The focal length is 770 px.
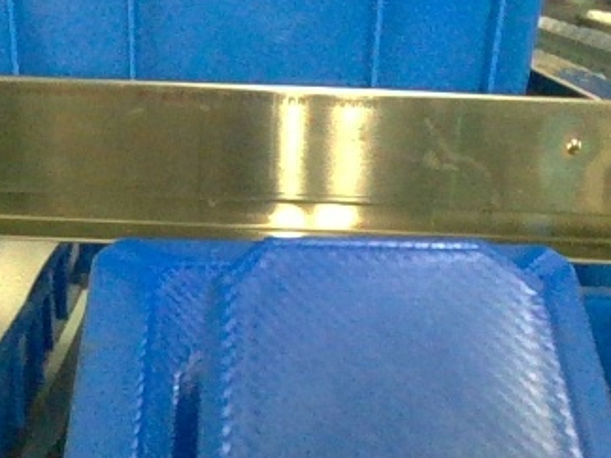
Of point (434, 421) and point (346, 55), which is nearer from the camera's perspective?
point (434, 421)

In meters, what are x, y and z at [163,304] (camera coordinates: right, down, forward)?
(-0.013, 0.007, 0.069)

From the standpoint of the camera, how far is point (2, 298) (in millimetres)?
997

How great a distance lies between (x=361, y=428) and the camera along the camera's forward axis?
6.3 cm

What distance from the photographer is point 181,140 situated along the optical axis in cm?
42.0

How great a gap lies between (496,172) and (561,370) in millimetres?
391

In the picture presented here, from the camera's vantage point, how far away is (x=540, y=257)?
0.073 m

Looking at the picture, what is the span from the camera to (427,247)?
7.6 cm

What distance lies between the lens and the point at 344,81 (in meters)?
0.434

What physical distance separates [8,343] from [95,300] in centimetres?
90.3

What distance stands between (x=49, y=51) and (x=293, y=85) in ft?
0.451

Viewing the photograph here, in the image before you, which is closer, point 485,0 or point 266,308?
point 266,308

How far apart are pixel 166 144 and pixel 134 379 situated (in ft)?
1.193

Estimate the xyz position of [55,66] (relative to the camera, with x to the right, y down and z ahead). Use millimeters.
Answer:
(-141, -92, 422)

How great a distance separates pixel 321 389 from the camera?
6.4 cm

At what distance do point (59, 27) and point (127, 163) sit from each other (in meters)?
0.083

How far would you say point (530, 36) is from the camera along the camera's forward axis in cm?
43.5

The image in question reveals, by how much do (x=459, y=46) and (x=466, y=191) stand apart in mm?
82

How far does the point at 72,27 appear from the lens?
41.3cm

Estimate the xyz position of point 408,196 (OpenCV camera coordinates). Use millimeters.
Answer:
(58, -18, 447)

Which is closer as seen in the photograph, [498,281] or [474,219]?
[498,281]
